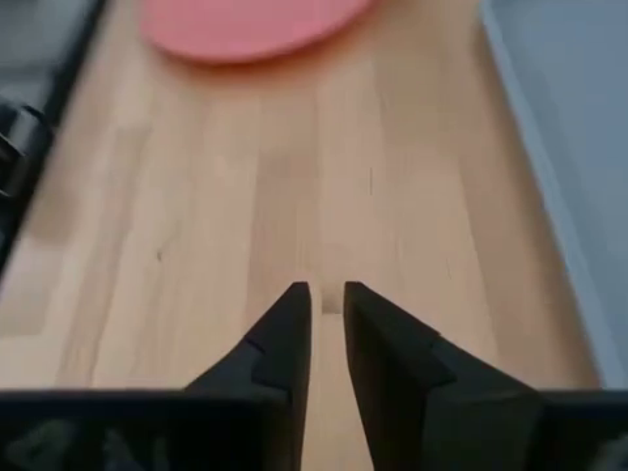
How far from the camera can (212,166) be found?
327mm

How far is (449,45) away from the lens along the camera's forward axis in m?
0.361

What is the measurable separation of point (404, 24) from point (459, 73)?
3.14 inches

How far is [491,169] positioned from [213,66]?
25.9 cm

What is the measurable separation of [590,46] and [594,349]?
240 mm

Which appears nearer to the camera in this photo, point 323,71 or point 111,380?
point 111,380

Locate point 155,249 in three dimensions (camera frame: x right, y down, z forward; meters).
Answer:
(-0.114, 0.010, 0.296)

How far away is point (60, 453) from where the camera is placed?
0.107 ft

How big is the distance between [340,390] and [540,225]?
0.530 ft

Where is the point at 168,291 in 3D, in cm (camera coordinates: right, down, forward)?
(-9.8, 3.7, 27.8)

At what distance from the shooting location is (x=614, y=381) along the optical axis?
0.722ft

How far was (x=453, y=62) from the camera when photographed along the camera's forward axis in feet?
1.149

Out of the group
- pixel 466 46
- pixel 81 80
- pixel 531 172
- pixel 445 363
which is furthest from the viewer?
pixel 81 80

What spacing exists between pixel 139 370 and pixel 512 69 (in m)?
0.330

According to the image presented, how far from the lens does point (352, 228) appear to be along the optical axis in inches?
11.25

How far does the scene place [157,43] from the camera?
1.331 feet

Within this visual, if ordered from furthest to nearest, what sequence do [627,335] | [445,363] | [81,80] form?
[81,80] > [627,335] > [445,363]

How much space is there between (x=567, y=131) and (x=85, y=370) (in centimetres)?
35.8

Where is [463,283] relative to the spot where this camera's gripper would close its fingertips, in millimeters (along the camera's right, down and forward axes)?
(85, 10, 149)

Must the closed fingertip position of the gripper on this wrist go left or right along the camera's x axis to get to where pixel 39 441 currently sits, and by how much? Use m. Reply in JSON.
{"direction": "left", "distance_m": 0.026}

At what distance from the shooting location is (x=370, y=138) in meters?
0.322

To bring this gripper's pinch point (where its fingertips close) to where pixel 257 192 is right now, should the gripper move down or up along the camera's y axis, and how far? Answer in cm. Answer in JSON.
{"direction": "up", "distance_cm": 5.0}

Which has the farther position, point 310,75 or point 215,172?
point 310,75

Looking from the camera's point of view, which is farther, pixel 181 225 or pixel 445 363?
pixel 181 225

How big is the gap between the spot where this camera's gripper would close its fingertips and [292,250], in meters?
0.174

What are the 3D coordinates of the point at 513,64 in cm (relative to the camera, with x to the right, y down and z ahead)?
(15.5, -13.3, 33.5)

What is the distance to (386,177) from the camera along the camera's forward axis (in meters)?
0.303
